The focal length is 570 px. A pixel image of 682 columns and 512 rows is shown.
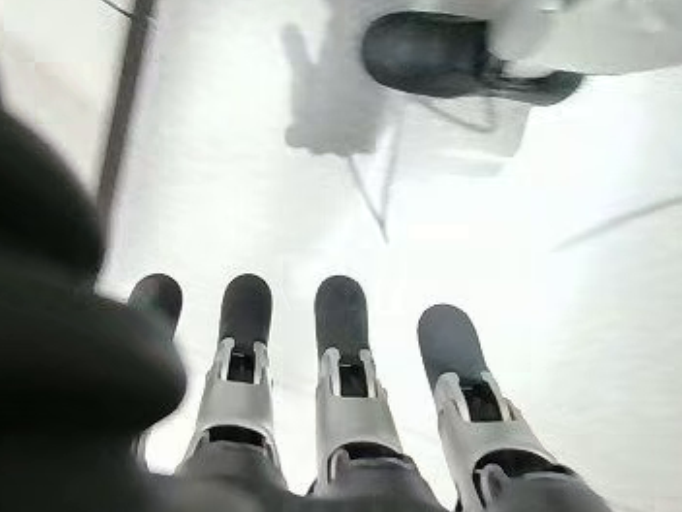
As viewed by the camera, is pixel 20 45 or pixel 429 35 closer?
pixel 20 45

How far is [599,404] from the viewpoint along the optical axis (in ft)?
1.762

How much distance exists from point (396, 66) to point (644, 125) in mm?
199

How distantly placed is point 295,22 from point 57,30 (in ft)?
0.710

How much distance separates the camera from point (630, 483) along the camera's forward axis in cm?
54.1

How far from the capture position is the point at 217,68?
531 millimetres

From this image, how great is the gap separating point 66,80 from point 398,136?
27.9 cm

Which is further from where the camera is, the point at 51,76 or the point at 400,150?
the point at 400,150

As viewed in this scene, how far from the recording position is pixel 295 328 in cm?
55.1

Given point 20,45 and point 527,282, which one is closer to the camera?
point 20,45

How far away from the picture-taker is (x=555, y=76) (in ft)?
1.612

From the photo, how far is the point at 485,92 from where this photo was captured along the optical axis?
1.643 feet

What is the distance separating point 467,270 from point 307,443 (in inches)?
8.80

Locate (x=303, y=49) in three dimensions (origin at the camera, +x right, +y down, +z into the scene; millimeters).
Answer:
(-35, -184, 526)

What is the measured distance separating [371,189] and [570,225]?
0.165 meters

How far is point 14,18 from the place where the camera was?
339mm

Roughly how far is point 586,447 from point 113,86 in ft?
1.669

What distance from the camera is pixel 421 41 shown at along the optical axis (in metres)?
0.490

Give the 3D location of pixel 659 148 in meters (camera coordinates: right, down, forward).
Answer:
(0.246, -0.084, 0.514)

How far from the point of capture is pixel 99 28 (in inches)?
16.58

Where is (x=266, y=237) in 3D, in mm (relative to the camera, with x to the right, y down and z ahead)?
(-71, -18, 544)
